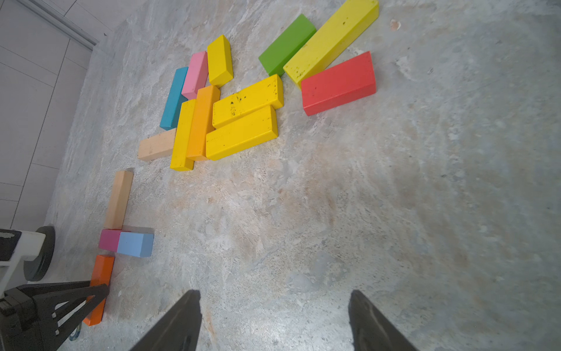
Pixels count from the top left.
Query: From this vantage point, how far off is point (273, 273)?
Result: 18.0 centimetres
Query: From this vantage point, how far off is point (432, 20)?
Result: 15.9 centimetres
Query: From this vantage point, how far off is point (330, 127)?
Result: 18.3 centimetres
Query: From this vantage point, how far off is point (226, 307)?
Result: 19.7 centimetres
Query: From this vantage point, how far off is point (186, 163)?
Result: 25.4 centimetres
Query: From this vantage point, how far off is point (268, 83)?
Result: 21.1 centimetres
